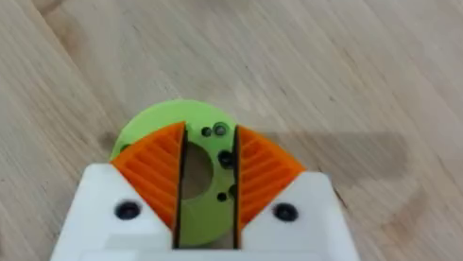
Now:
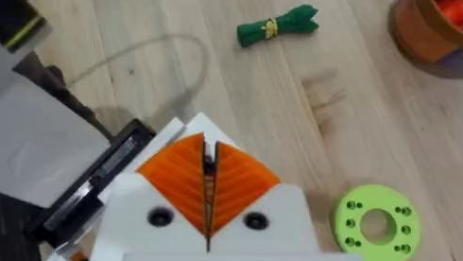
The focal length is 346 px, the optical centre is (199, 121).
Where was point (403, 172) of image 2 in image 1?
[213, 66]
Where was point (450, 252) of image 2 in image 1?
[317, 168]
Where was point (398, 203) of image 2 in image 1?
[206, 121]
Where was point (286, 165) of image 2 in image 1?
[22, 119]
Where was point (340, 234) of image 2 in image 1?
hidden
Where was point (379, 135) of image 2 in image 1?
[160, 20]
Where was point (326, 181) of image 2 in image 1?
[93, 123]
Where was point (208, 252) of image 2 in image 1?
on the gripper
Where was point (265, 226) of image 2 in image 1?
on the gripper
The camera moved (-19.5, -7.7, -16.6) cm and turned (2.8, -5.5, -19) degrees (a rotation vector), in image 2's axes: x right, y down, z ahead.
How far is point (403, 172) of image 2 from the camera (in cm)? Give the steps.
Same point in image 1: (213, 66)
Lens distortion: small
With the camera's turn undone = (213, 66) rotated by (-2.8, 5.5, 19) degrees = (260, 95)
Disparity in x = 260 - 403 = -143 px
Pixels from centre = 260 - 199 = 61 px
Depth = (focal length · move right - pixels from centre · move ahead) / disparity = (346 · (-19.5) - 61 · (-16.6)) / (-143) = (-6747 - (-1012.6)) / (-143) = -5734.4 / (-143) = 40.1 cm
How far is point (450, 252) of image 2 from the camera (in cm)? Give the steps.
Same point in image 1: (317, 168)
Lens distortion: small
With the camera's turn undone = (317, 168) rotated by (-2.8, 5.5, 19) degrees = (330, 230)
Disparity in x = 330 - 450 = -120 px
Pixels from centre = 330 - 199 = 131 px
Depth = (focal length · move right - pixels from centre · move ahead) / disparity = (346 · (-19.5) - 131 · (-16.6)) / (-120) = (-6747 - (-2174.6)) / (-120) = -4572.4 / (-120) = 38.1 cm
